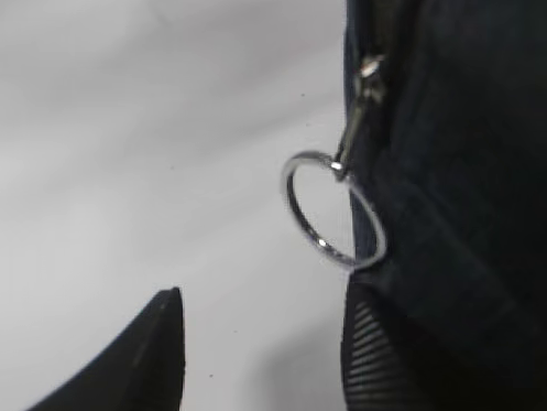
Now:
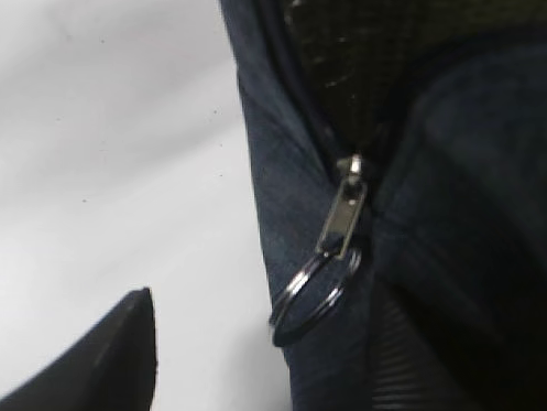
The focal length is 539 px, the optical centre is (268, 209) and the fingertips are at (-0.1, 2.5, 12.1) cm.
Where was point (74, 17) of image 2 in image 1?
[173, 10]
